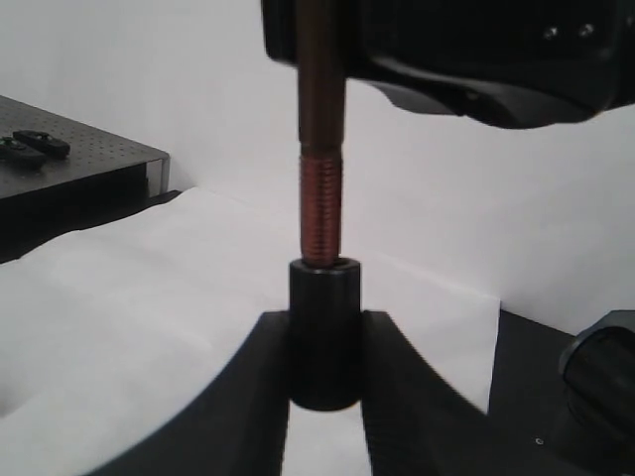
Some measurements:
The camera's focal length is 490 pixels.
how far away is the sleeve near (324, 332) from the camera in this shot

0.108m.

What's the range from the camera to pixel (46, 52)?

Somewhere near 0.979m.

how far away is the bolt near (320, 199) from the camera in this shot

I'd estimate 0.105m.

